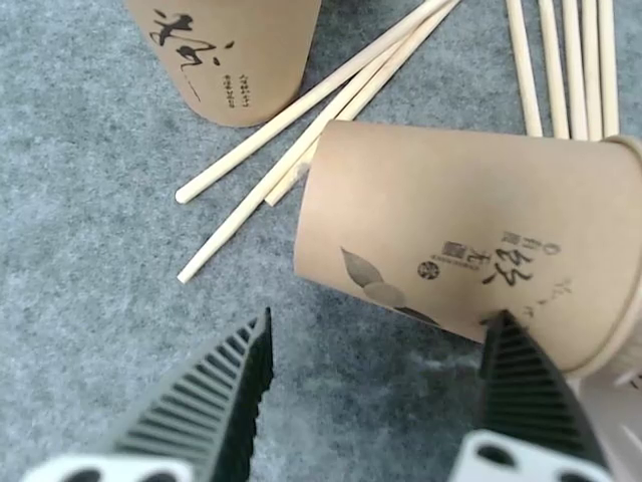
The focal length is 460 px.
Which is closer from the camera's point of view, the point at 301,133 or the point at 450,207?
the point at 450,207

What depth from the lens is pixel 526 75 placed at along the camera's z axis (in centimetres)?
18.5

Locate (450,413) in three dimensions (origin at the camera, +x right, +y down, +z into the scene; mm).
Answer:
(48, 60, 155)

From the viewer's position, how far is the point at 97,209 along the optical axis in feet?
0.535

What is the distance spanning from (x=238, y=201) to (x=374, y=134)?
64 mm

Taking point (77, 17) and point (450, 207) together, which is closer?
point (450, 207)

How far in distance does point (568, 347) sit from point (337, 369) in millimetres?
74

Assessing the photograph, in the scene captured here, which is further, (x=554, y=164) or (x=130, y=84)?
(x=130, y=84)

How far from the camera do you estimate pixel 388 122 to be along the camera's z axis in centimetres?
18.1

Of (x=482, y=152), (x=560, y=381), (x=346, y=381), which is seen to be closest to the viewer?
(x=560, y=381)

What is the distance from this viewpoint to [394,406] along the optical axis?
0.507 feet

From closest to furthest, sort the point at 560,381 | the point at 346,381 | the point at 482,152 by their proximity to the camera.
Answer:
1. the point at 560,381
2. the point at 482,152
3. the point at 346,381

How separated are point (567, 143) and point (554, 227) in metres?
0.025

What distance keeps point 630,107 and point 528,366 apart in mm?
158

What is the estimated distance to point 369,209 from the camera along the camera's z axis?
115 mm

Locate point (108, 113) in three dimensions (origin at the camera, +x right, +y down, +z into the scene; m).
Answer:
(-0.075, -0.045, 0.171)

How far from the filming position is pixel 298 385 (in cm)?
15.4

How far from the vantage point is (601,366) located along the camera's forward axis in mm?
105

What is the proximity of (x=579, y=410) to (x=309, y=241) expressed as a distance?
70 mm

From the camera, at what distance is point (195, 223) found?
16.4 centimetres

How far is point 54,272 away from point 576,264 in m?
0.157

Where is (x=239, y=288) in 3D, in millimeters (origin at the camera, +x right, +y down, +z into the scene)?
(-25, 19, 160)

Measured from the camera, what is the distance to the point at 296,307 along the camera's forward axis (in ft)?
0.524
